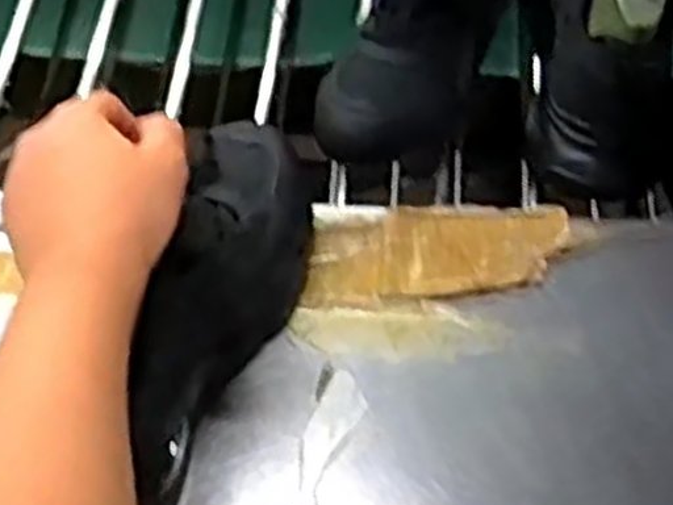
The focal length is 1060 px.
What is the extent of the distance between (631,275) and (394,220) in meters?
0.16

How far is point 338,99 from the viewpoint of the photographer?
0.76m

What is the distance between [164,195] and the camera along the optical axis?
52.1 cm

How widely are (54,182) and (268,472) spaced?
0.23m

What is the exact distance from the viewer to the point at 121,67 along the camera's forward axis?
1.33m

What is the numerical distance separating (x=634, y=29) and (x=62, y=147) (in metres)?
0.37

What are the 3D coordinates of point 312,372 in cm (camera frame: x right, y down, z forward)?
(-1.5, 7.7, 65.9)

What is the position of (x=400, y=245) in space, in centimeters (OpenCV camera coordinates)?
(4.3, -0.3, 70.4)

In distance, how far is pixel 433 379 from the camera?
653mm

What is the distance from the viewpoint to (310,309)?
0.69 m

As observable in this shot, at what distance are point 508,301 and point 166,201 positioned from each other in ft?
0.86

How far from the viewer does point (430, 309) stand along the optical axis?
26.90 inches

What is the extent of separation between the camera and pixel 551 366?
0.66 meters

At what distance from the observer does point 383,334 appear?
67.2cm

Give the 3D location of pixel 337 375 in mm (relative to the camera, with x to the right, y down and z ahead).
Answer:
(1, 78, 657)

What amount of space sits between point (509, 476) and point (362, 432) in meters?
0.09

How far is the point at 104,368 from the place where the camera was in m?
0.44

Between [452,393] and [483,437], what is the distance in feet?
0.11
